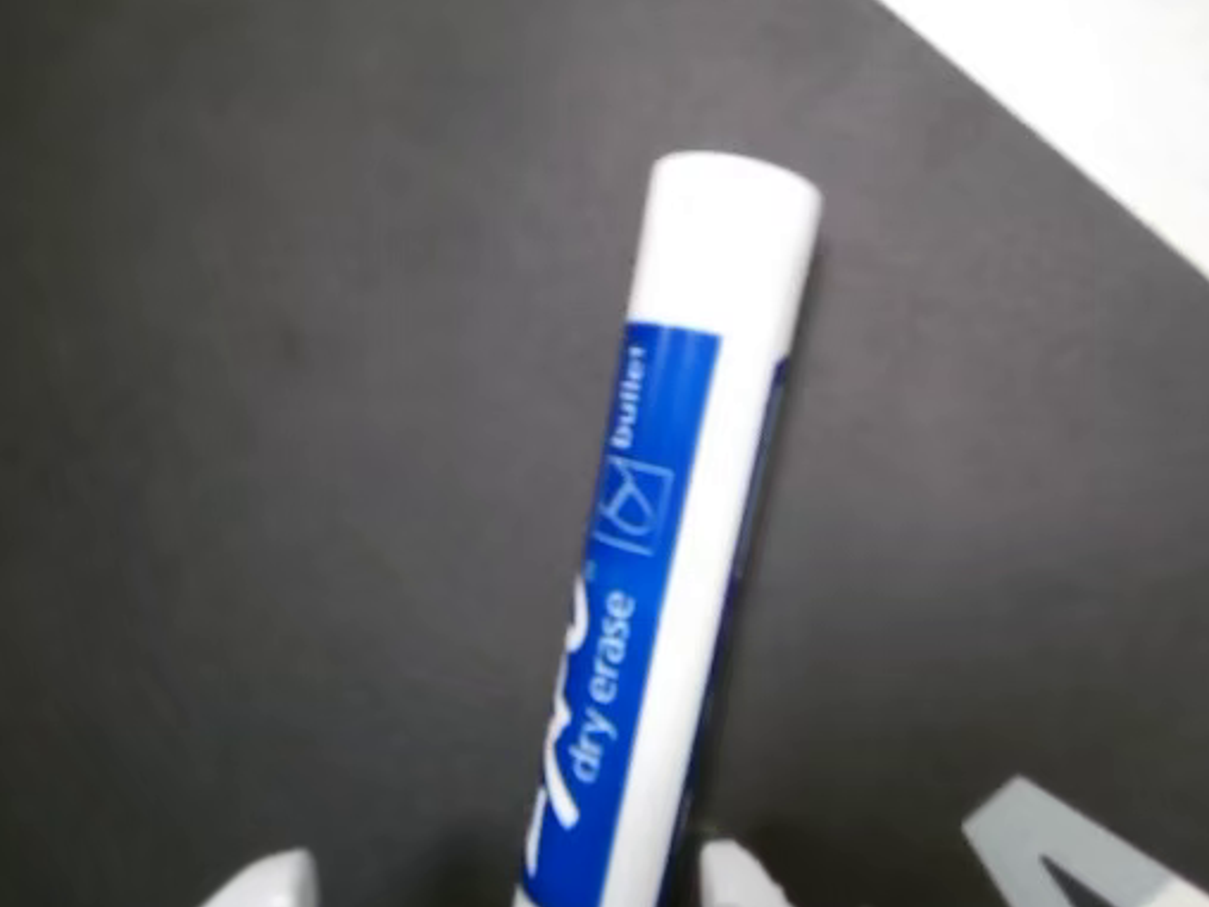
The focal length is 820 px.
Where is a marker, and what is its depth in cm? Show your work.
Pixel: (672, 558)
Edges: (575, 597), (724, 626)
Apparent span = √((724 − 575)² + (626 − 597)²) = 152 px
Physical span ≈ 1.6 cm
Depth = focal length × physical span ÷ apparent span = 820 × 1.6 ÷ 152 = 8.6 cm
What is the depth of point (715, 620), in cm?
8.4
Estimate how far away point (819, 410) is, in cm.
9.2
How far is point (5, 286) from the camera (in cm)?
11.2
